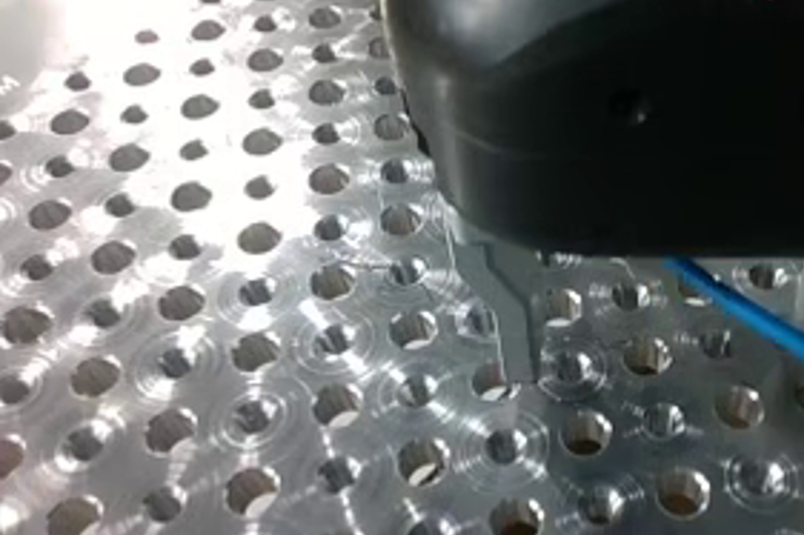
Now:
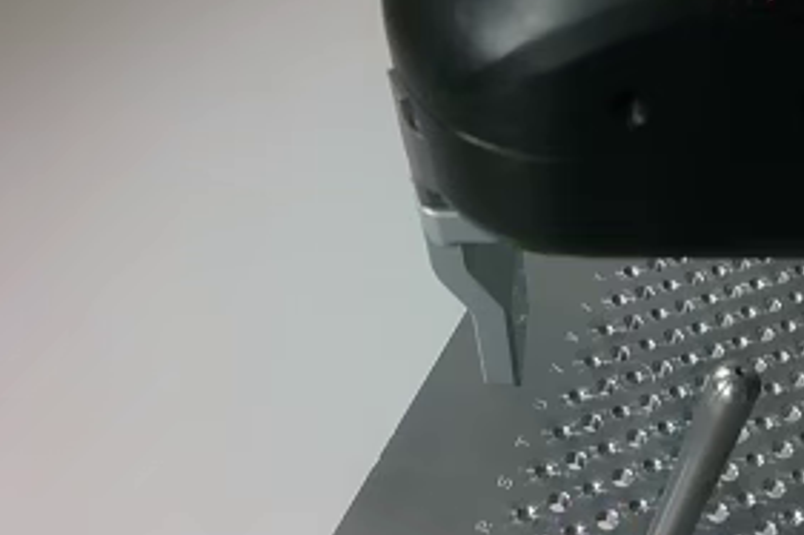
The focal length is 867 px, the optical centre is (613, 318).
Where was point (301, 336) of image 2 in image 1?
out of view
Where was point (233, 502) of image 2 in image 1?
out of view
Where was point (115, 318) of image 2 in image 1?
out of view
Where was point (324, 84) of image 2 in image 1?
out of view
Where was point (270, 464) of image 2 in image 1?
out of view
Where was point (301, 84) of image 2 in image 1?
out of view
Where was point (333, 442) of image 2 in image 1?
out of view
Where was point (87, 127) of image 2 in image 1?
out of view
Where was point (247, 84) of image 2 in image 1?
out of view
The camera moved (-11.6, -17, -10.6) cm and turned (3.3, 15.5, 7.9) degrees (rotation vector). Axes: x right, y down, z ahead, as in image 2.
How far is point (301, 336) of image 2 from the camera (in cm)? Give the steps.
Same point in image 1: out of view, so can't triangulate
Estimated depth ≈ 38.4 cm
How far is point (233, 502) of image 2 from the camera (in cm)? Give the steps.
Same point in image 1: out of view, so can't triangulate
Estimated depth ≈ 32.8 cm
